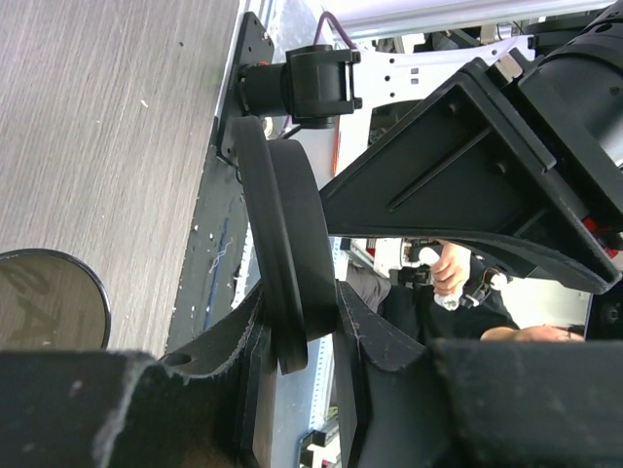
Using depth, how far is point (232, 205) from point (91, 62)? Looks like 22.0 centimeters.
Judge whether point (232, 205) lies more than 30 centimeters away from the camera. yep
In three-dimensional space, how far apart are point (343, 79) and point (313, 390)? I'd say 61.8 centimeters.
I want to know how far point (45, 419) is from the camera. Looks like 3.1 centimeters.
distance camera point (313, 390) 79.0 centimeters.
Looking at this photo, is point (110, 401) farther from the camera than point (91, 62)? nope
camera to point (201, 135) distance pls It's roughly 42.2 centimeters from the lens.
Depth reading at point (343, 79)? Close to 41.4 centimeters.
